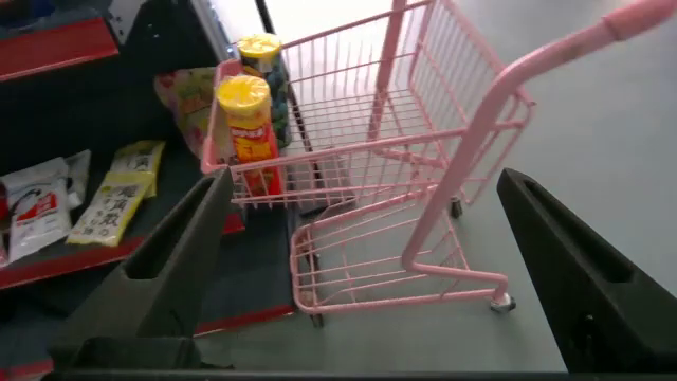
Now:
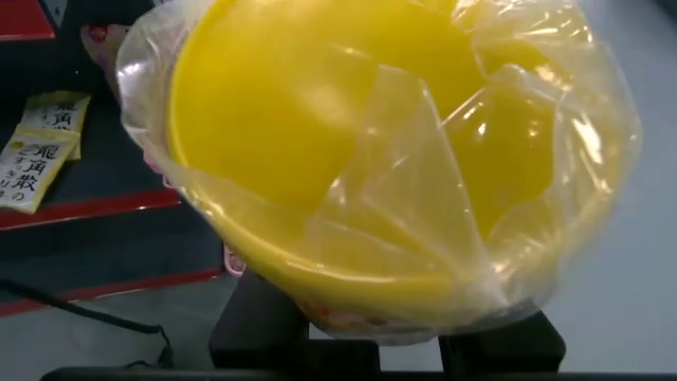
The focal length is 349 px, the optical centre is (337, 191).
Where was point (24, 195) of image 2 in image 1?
[109, 230]
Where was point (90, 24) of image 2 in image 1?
[161, 74]
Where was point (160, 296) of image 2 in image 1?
[234, 339]
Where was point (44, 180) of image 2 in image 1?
[125, 216]
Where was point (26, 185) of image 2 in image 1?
[111, 222]
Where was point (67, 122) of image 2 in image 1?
[145, 165]
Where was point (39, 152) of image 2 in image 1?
[122, 193]
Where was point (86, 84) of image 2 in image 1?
[159, 129]
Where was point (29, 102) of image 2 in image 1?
[116, 153]
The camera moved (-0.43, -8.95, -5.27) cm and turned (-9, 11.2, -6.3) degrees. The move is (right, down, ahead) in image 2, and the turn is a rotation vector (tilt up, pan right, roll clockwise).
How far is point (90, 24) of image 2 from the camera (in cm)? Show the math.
Match in image 1: (161, 74)
Lens distortion: small
With the camera's turn undone = (161, 74) rotated by (9, -11.2, 6.3) degrees = (66, -40)
Shift in y = -40 − 24 = -64 px
Pixels from centre = -40 − 191 = -231 px
Depth = (focal length × move down − pixels from centre × move ahead) ÷ shift = (349 × (-8.95) − (-231) × (-5.27)) ÷ (-64) = (-3123.55 − 1217.37) ÷ (-64) = -4340.92 ÷ (-64) = 67.8 cm
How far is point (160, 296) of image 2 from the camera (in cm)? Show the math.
Match in image 1: (234, 339)
Lens distortion: small
With the camera's turn undone = (234, 339) rotated by (9, -11.2, 6.3) degrees = (148, 271)
Shift in y = 271 − 296 = -25 px
Pixels from centre = 271 − 191 = 80 px
Depth = (focal length × move down − pixels from centre × move ahead) ÷ shift = (349 × (-8.95) − 80 × (-5.27)) ÷ (-25) = (-3123.55 − (-421.6)) ÷ (-25) = -2701.95 ÷ (-25) = 108.1 cm
